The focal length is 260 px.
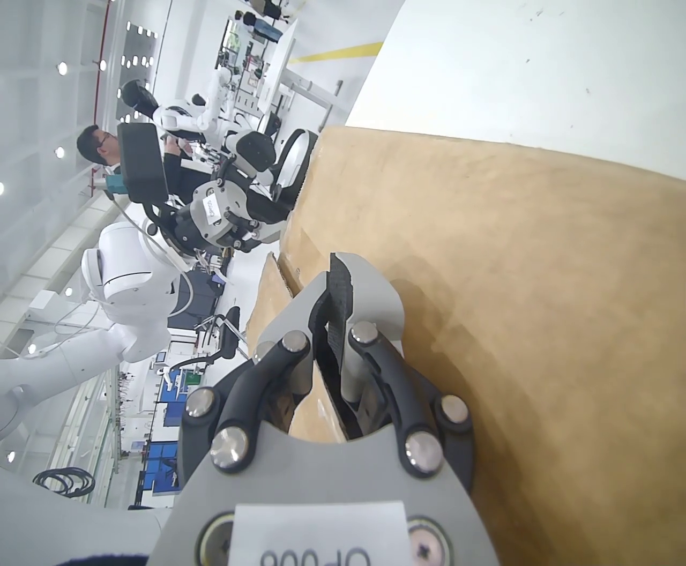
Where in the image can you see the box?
(483, 241)

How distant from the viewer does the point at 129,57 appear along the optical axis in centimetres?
525.3

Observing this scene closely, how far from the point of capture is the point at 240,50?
5.219m

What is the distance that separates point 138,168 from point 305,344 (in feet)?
0.737

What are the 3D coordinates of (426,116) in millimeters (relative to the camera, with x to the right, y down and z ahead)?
(126, -217, 347)

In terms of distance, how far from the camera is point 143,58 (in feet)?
17.576

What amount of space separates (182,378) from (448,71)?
256.74 inches

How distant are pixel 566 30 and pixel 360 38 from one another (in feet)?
8.806

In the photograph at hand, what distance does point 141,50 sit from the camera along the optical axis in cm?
526.5

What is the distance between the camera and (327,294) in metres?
0.105

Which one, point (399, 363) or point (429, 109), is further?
point (429, 109)

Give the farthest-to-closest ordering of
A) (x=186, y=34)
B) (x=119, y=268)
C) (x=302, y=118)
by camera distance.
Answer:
(x=186, y=34) > (x=302, y=118) > (x=119, y=268)

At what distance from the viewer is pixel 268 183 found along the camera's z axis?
2.144 meters

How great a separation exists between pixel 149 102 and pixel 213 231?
82.46 inches

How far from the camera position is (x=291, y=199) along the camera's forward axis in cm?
210.4

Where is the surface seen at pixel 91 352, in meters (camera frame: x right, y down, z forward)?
(-0.436, 0.143, 0.436)

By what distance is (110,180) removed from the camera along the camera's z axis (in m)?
0.203

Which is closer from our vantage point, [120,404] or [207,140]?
[207,140]
